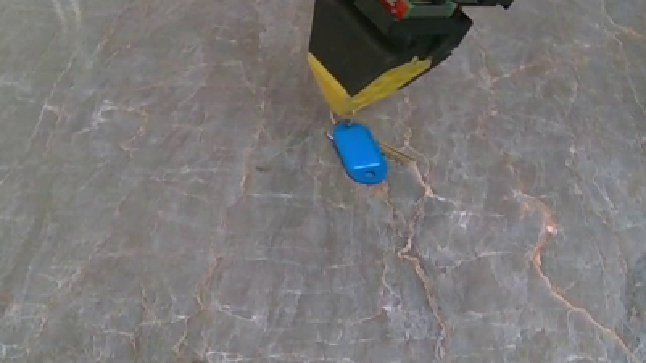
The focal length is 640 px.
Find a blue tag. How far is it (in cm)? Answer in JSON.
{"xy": [356, 152], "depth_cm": 34.5}
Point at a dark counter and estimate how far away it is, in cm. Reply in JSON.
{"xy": [73, 197], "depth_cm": 31.5}
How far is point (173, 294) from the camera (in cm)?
28.2
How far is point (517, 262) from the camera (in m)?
0.31
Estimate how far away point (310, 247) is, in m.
0.31
